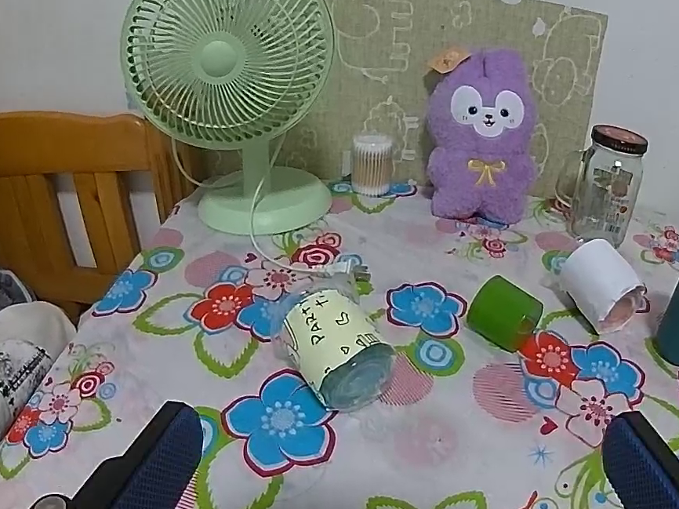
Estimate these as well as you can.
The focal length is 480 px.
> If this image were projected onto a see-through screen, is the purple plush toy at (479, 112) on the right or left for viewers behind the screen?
Left
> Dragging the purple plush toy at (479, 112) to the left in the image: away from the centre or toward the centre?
Toward the centre
